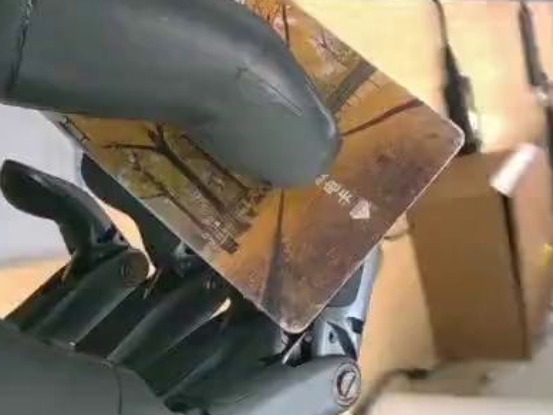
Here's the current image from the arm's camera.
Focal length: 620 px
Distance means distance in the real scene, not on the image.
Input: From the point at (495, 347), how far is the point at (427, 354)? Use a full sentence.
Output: Measured point to point, the point at (495, 347) and the point at (427, 354) are 8 cm apart.
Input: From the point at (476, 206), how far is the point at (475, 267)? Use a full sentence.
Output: Measured point to point, the point at (476, 206) and the point at (475, 267) are 7 cm apart.
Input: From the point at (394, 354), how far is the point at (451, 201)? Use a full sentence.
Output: Measured point to point, the point at (394, 354) and the point at (451, 201) are 19 cm apart.
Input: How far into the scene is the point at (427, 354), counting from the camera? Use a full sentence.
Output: The depth of the point at (427, 354) is 74 cm.
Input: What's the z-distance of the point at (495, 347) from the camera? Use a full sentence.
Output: From the viewpoint of this photo, the point at (495, 347) is 71 cm away.
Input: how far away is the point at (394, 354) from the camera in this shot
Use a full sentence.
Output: The point at (394, 354) lies at roughly 67 cm from the camera.
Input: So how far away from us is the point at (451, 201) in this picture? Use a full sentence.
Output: In camera coordinates, the point at (451, 201) has a depth of 69 cm.
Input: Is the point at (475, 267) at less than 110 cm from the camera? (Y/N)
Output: Y.
